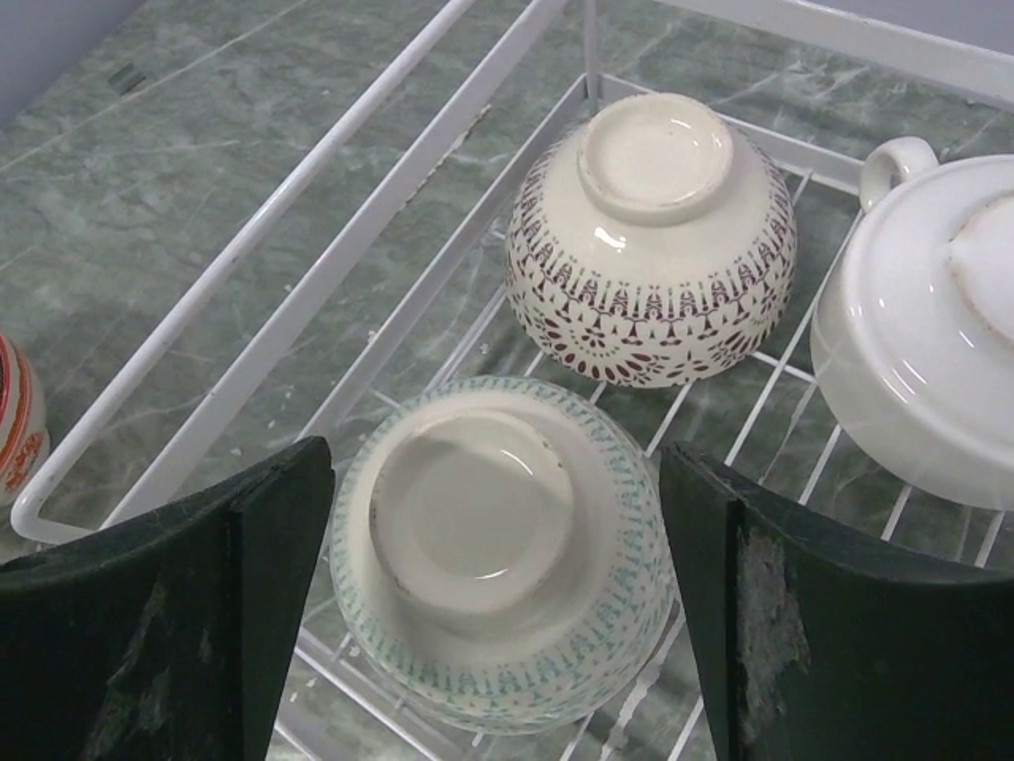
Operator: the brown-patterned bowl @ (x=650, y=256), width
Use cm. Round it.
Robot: About 10cm, judging by the image.
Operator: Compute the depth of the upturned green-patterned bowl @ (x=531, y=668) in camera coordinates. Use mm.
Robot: Maybe 156mm.
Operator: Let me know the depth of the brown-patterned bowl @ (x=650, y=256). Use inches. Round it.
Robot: 8in, roughly.
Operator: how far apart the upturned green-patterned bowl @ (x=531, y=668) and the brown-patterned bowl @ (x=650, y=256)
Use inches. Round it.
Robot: Approximately 5in.
